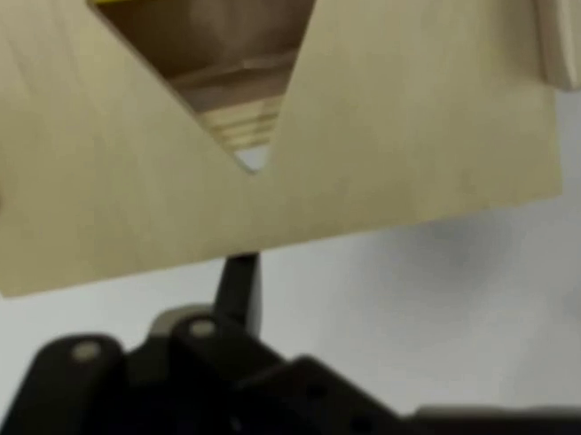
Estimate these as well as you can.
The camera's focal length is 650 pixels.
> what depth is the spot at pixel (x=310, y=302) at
~29.0 centimeters
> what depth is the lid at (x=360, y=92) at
~13.6 centimeters
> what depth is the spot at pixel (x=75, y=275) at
~15.1 centimeters
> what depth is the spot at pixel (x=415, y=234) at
~27.7 centimeters
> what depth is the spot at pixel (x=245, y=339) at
~11.4 centimeters
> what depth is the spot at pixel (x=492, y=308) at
~28.8 centimeters
